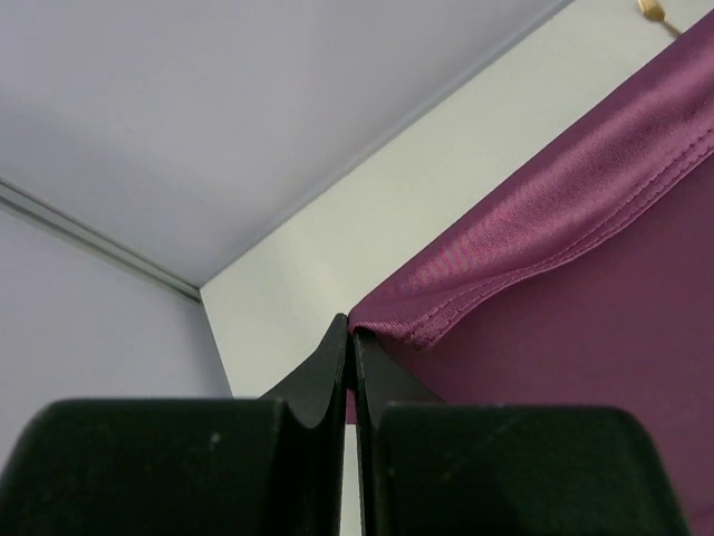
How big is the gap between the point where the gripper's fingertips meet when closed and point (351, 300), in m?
0.549

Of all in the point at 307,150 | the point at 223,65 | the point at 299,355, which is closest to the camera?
the point at 223,65

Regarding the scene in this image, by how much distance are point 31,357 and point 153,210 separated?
0.305 m

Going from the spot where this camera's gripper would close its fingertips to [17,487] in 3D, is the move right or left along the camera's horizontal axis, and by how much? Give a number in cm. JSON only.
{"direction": "left", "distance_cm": 2.0}

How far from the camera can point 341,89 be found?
711 mm

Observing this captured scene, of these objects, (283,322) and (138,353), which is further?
(283,322)

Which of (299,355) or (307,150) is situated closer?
(299,355)

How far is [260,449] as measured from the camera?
0.105ft

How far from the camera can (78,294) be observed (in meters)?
0.610

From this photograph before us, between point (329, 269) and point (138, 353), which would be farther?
point (329, 269)

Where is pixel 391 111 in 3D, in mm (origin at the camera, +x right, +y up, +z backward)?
(59, 285, -783)

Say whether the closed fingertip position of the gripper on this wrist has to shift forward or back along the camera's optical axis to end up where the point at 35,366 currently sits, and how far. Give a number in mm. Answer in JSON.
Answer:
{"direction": "forward", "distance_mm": 332}

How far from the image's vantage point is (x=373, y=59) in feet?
2.290

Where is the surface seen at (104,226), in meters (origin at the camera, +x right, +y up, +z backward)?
(-0.407, 0.071, -0.696)

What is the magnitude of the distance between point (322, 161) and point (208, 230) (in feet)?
0.799

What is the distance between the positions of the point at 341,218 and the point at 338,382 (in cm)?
70.0

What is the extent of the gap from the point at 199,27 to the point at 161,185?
0.247 meters

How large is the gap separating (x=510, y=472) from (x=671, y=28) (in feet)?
2.858

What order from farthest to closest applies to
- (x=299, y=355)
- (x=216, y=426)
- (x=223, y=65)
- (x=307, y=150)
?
(x=307, y=150) → (x=299, y=355) → (x=223, y=65) → (x=216, y=426)

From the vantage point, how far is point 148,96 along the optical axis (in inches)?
23.21

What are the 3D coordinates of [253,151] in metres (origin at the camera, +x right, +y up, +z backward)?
(-0.172, 0.196, -0.720)

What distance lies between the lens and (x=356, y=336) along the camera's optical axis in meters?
0.120

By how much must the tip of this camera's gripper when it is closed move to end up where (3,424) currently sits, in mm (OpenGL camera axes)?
(-335, -129, -264)

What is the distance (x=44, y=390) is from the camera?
473 mm

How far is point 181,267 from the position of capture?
2.711ft

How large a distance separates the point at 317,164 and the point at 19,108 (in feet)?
1.419

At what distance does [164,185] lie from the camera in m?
0.694
